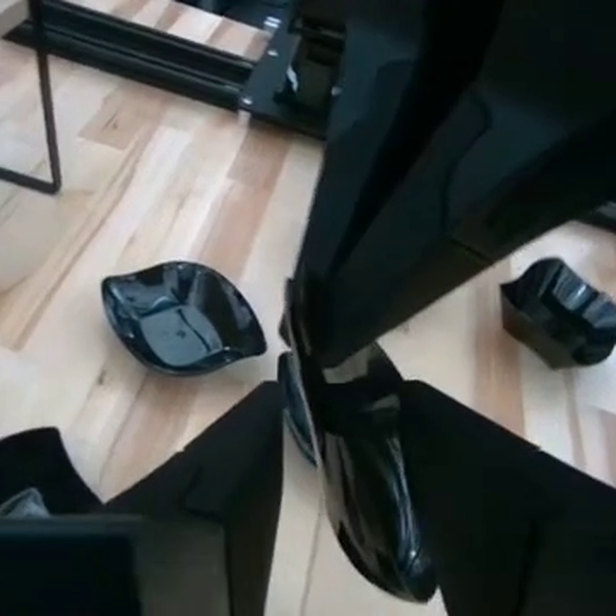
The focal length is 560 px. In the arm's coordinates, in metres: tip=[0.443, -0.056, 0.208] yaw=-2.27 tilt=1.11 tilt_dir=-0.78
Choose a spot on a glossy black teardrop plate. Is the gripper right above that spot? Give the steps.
Glossy black teardrop plate: at (368, 497)
Going straight down, the gripper lands at: (345, 410)
Offset right in the image ≈ 0.006 m
Offset up in the image ≈ -0.012 m
Image right, in the arm's axes = (cos(yaw), sin(yaw)) = (cos(-2.27), sin(-2.27)) = (-0.644, -0.765)
Image up, in the arm's axes = (-sin(yaw), cos(yaw)) = (0.765, -0.644)
Move = offset right * image right + offset up * image up = 0.006 * (-0.644, -0.765) + (-0.012) * (0.765, -0.644) = (-0.013, 0.003) m
New position = tip + move = (0.443, -0.056) + (-0.013, 0.003) = (0.430, -0.053) m
Length of the move = sqrt((-0.013)^2 + 0.003^2) = 0.013 m
Lined up (within 0.02 m)? 0.013 < 0.02, so yes
